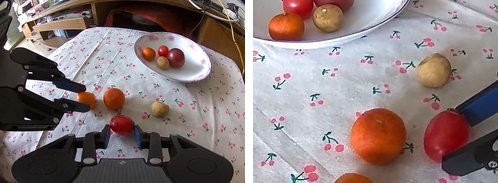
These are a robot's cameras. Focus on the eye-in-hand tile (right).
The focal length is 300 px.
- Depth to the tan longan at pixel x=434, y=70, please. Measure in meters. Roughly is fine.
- 0.21 m
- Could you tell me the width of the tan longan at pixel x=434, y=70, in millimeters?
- 26 mm
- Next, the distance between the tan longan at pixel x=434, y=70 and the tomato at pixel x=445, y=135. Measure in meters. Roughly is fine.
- 0.06 m
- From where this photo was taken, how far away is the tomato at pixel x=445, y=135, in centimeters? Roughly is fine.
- 17 cm
